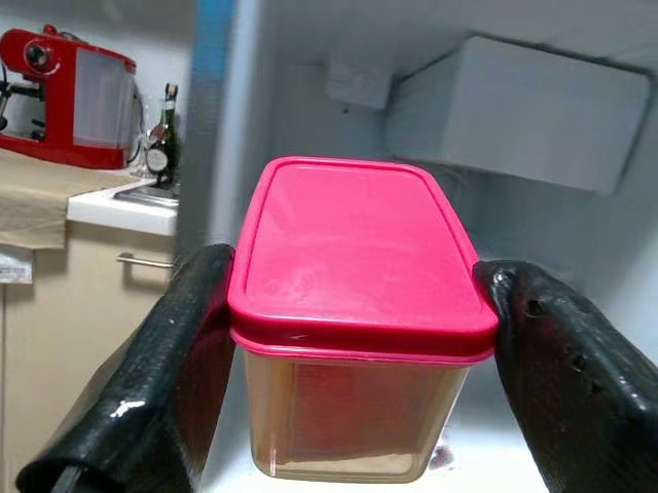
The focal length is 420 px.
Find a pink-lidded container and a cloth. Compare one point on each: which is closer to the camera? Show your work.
Pink-lidded container: pixel (362, 324), depth: about 7.7 cm
Cloth: pixel (37, 187), depth: about 71.4 cm
Depths: 7.7 < 71.4
Closer to the camera: pink-lidded container
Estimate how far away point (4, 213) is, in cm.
64.0
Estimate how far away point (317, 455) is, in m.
0.105
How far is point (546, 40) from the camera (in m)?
0.335
